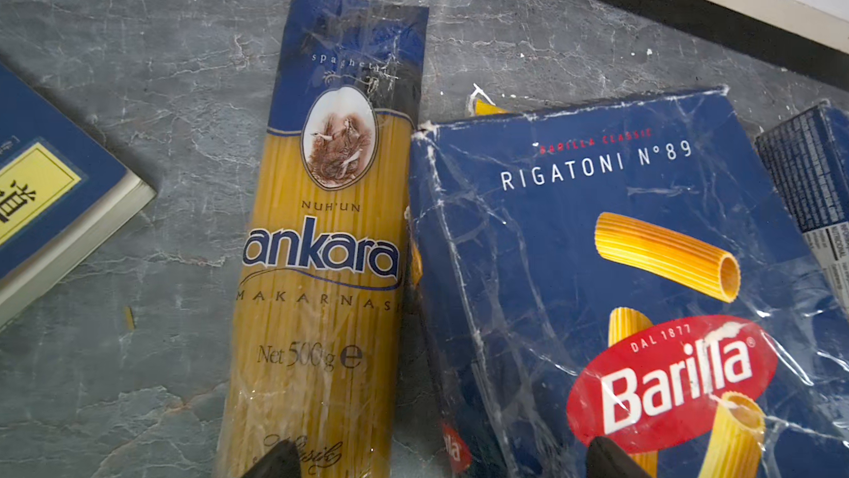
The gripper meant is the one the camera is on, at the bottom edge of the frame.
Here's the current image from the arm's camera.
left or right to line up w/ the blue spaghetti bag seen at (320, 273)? Confirmed: left.
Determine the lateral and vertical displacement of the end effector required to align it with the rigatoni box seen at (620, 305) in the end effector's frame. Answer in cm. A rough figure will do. You'd move 6 centimeters right and 2 centimeters up.
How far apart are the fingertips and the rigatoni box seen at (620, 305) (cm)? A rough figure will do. I'd put it at 8 centimeters.
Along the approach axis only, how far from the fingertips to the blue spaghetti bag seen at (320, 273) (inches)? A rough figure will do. That'd be 3 inches.
